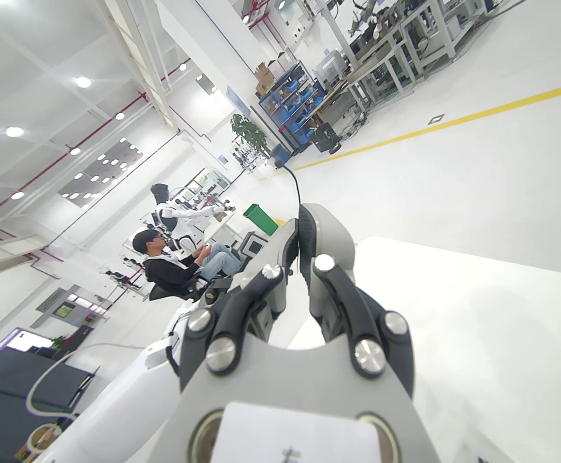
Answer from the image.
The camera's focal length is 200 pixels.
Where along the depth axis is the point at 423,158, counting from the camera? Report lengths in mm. It's about 1768 millimeters away.
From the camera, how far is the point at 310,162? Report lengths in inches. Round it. It's roughly 163 inches from the lens.
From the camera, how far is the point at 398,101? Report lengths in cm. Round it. Approximately 309 centimeters.
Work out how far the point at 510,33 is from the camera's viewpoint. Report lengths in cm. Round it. Close to 215 centimeters.
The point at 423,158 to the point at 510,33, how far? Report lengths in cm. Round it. roughly 200 centimeters
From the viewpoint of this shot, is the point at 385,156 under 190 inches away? Yes
